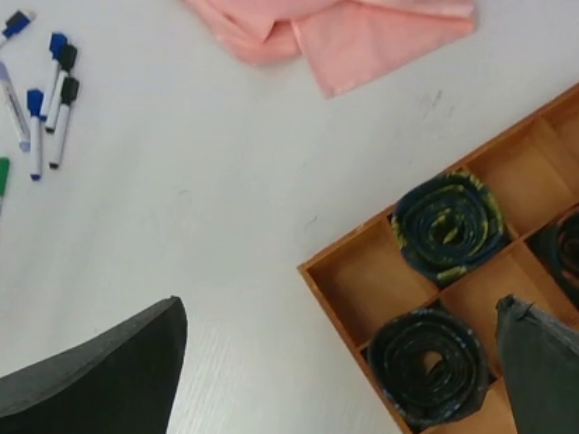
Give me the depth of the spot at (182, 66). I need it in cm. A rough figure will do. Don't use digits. Sixty-two centimetres.
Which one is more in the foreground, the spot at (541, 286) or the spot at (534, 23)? The spot at (541, 286).
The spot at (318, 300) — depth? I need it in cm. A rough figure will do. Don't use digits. Forty-six centimetres.
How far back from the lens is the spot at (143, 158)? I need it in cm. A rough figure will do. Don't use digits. Fifty-nine centimetres.
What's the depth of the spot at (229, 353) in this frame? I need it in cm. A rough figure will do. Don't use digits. Fifty-one centimetres.
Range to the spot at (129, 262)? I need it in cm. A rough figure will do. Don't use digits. Fifty-six centimetres.
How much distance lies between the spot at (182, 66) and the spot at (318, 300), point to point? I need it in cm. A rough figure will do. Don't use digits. Thirty-one centimetres.
